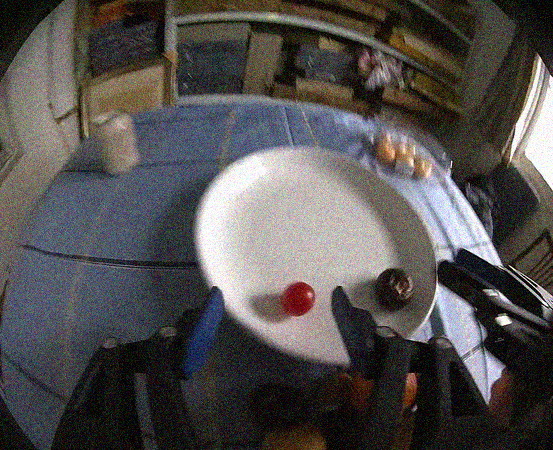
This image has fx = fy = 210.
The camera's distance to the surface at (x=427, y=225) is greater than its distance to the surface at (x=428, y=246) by 3 in.
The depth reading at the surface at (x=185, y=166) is 11 in.
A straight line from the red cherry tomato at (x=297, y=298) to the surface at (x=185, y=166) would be 9 in long.
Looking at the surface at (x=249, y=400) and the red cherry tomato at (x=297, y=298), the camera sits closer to the surface at (x=249, y=400).
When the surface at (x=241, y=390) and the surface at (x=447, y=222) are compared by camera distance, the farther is the surface at (x=447, y=222).
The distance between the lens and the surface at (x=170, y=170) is 10 in.
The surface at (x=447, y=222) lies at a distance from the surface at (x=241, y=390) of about 15 in.
